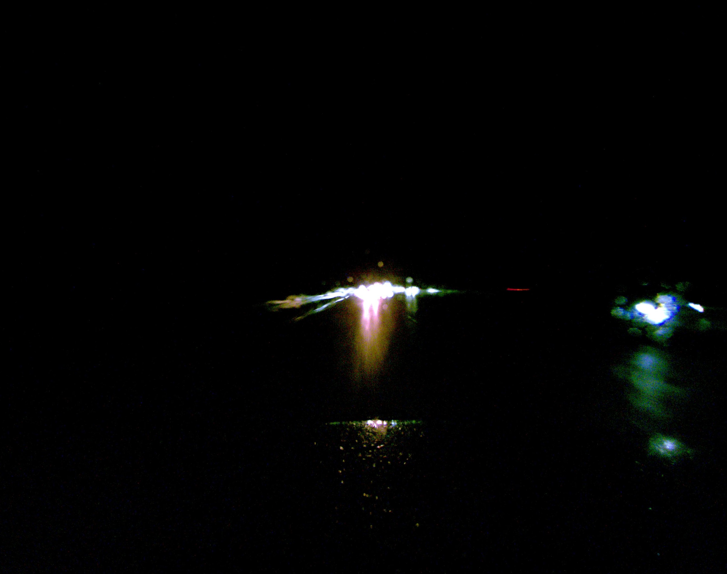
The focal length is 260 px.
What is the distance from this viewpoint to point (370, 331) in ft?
31.9

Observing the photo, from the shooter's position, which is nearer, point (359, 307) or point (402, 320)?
point (402, 320)

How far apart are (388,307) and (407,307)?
1553 millimetres

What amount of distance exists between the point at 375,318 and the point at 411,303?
10732mm

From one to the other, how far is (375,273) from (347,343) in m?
4.96

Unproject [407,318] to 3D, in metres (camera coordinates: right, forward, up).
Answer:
(2.22, 13.46, -1.50)

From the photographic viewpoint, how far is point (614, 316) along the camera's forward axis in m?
8.27

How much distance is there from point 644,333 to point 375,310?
42.8 ft

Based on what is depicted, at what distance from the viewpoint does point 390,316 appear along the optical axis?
47.1ft

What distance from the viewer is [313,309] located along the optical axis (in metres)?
20.8

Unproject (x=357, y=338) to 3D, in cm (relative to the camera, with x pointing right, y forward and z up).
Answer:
(-24, 846, -163)

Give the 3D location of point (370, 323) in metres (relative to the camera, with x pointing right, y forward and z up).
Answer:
(0.25, 11.79, -1.57)

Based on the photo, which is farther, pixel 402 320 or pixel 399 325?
pixel 402 320

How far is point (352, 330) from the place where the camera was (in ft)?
32.7

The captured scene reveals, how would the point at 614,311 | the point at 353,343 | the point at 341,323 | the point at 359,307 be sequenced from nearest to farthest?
1. the point at 353,343
2. the point at 614,311
3. the point at 341,323
4. the point at 359,307

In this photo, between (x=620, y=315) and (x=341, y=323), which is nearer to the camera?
(x=620, y=315)

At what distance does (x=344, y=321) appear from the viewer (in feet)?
41.5

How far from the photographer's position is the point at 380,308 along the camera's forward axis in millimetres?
19496

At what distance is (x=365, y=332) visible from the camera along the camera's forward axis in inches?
371

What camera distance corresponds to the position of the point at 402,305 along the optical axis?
873 inches

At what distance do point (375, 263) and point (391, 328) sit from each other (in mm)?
7486

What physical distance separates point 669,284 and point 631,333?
43.9 m

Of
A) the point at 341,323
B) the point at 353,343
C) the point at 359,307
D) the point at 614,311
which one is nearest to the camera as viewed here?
the point at 353,343
